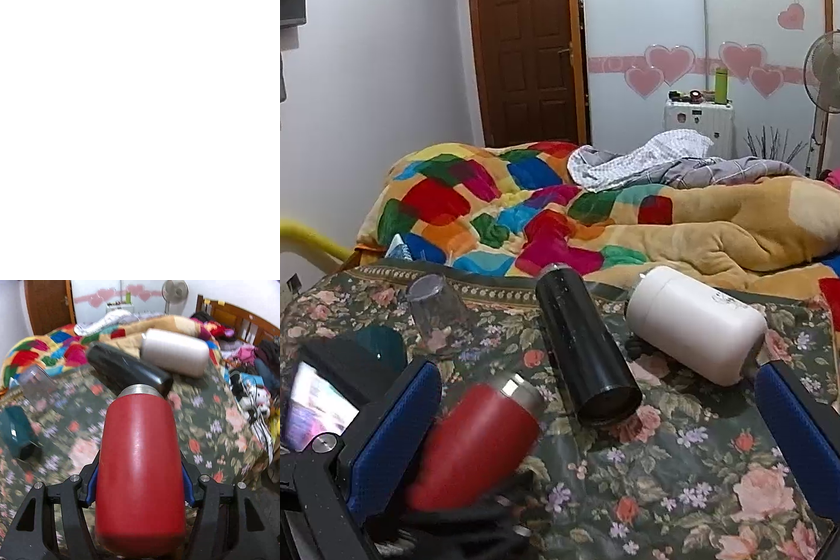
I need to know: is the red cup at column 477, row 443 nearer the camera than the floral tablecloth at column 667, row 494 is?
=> Yes
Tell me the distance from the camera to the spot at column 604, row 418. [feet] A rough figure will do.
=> 1 ft
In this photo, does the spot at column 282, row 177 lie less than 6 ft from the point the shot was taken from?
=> Yes
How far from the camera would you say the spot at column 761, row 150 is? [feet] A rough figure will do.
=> 6 ft
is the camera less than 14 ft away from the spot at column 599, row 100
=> Yes
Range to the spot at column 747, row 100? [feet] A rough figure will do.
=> 6 ft
